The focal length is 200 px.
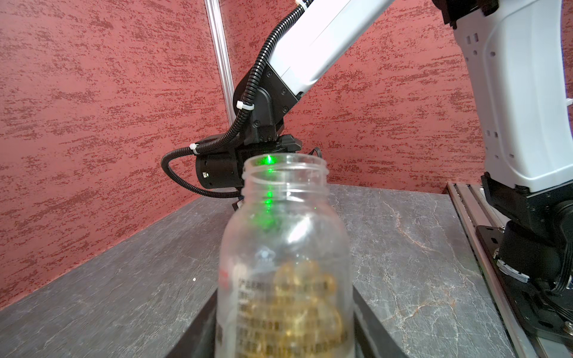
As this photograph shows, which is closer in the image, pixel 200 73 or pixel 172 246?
pixel 172 246

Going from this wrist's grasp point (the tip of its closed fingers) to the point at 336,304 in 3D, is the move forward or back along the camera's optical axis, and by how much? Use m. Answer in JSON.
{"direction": "back", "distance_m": 0.032}

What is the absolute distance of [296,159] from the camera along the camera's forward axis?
0.07 meters

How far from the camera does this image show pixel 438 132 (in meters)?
0.54

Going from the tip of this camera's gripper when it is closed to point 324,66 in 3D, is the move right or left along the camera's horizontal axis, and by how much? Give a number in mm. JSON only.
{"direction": "right", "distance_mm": 43}

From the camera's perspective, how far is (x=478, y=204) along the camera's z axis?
1.501 ft

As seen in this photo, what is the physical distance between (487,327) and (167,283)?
0.47 m

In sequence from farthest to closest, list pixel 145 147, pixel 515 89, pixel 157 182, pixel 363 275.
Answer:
pixel 157 182
pixel 145 147
pixel 363 275
pixel 515 89

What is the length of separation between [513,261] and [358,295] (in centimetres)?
34.7

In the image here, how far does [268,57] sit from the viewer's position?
207 mm

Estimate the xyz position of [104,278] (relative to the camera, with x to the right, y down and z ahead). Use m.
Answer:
(-0.347, 0.182, 0.388)

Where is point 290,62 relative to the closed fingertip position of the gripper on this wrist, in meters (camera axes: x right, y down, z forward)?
(0.007, -0.162, 0.113)

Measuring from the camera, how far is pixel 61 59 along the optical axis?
405mm

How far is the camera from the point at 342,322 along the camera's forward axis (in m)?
0.06

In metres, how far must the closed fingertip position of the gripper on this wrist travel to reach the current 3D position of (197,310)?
0.28

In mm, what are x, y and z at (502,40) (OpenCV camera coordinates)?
(199, -117, 184)

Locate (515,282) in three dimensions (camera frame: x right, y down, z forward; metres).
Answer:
(0.312, 0.132, 0.271)

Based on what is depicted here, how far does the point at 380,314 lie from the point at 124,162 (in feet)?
2.05

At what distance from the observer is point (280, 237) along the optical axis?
6.3 cm

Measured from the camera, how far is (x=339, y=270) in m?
0.07

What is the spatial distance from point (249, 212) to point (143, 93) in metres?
0.64

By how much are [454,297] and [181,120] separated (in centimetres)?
74.8

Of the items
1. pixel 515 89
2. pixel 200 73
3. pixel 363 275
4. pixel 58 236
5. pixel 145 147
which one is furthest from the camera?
pixel 200 73

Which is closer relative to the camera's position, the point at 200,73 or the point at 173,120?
the point at 173,120

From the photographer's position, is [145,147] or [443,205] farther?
[145,147]

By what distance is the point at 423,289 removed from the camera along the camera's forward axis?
0.29 meters

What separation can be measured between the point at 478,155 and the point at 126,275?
84.6 cm
